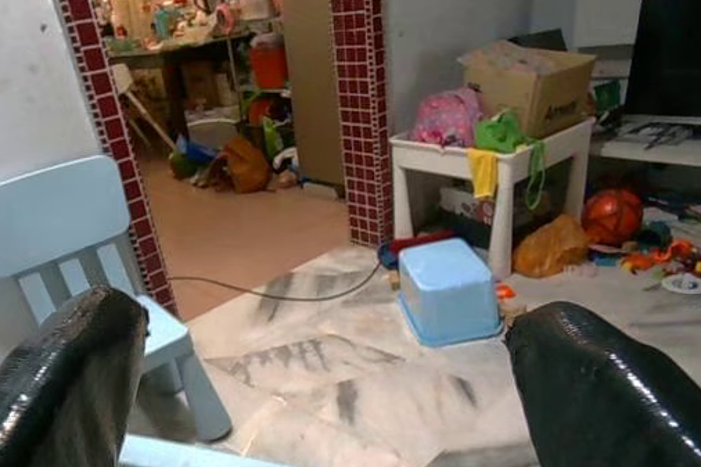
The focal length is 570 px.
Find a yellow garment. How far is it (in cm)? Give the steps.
Pixel: (482, 160)
Opposite edges: (481, 150), (487, 197)
Size in the image = √((487 - 481)² + (197 - 150)²) = 47 px
Real size ≈ 13.1 cm
Depth = focal length × real size / size in the image = 570 × 13.1 / 47 = 158.9 cm
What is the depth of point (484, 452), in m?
1.15
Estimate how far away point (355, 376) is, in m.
1.41
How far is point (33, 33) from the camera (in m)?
1.16
